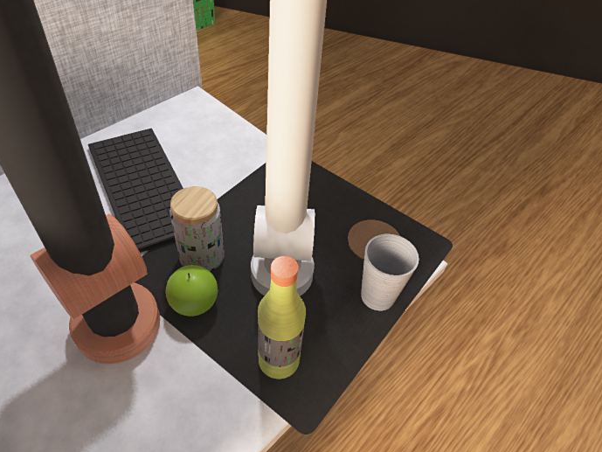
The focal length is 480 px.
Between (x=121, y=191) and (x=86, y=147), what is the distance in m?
0.169

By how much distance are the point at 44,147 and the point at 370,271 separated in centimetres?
44.8

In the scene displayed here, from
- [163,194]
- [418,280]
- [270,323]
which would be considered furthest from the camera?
[163,194]

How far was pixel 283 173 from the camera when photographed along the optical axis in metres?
0.615

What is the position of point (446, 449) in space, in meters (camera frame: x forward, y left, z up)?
(1.474, -0.449, -0.688)

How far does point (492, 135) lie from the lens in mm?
2515

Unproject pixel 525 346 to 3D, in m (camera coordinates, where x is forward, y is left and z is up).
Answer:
(1.722, -0.808, -0.434)

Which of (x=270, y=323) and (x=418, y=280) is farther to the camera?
(x=418, y=280)

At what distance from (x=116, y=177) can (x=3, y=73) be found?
1.888 feet

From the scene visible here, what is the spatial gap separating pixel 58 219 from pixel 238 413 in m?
0.350

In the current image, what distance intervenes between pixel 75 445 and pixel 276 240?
367mm

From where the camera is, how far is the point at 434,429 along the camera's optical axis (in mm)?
1511

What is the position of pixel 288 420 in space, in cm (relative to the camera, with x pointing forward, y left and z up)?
(64.8, 1.6, -26.2)

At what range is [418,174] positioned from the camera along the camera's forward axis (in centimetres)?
228.4

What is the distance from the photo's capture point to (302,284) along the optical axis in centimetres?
75.4

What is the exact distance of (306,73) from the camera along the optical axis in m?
0.534

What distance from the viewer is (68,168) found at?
44.1 centimetres

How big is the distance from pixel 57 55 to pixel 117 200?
0.278 m

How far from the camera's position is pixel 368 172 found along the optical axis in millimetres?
2270

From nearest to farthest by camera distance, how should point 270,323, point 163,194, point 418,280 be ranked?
point 270,323 → point 418,280 → point 163,194

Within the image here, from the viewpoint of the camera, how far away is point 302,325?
60.2 centimetres
